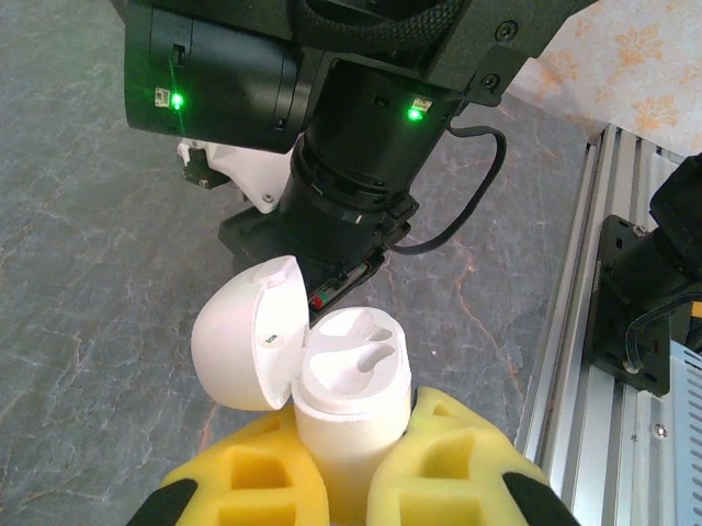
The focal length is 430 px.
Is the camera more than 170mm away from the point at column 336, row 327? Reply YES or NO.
NO

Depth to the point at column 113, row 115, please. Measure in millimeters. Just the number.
393

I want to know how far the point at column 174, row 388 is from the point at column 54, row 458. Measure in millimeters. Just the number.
69

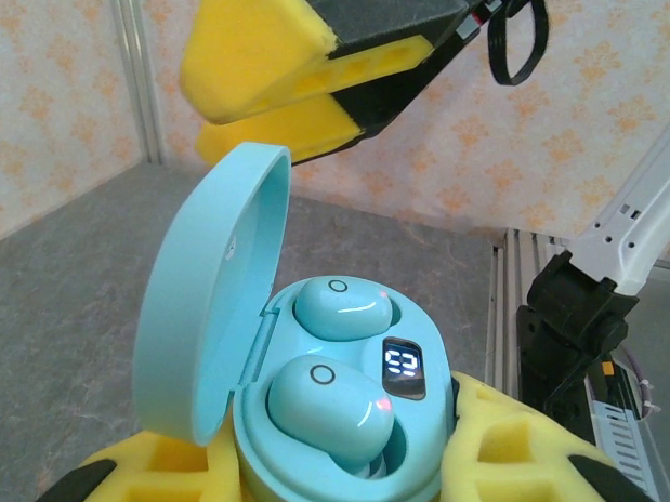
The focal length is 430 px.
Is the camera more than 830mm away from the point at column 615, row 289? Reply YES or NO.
NO

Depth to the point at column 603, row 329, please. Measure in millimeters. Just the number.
390

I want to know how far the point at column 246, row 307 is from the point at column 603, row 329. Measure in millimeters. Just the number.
407

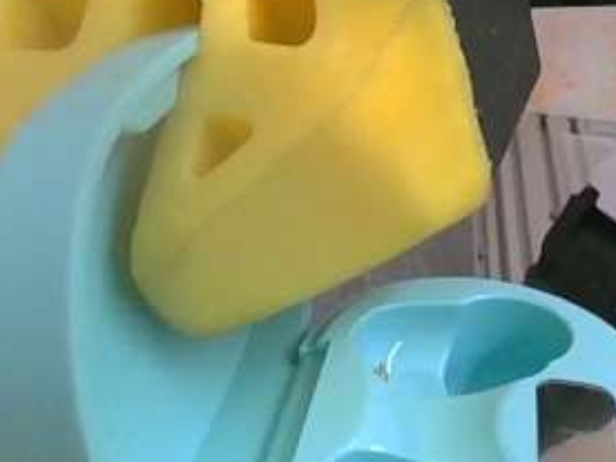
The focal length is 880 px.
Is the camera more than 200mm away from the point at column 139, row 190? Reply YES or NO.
NO

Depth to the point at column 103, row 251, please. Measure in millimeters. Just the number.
75

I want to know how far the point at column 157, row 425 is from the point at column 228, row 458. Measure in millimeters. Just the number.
8

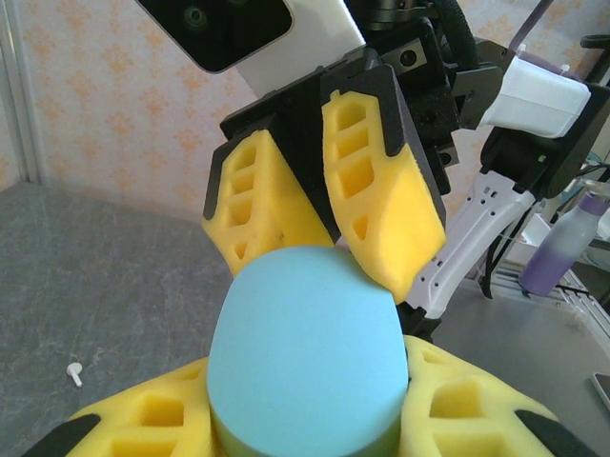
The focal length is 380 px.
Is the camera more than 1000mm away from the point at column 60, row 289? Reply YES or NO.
NO

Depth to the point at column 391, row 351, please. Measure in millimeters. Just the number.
71

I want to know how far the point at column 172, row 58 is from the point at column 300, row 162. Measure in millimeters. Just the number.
633

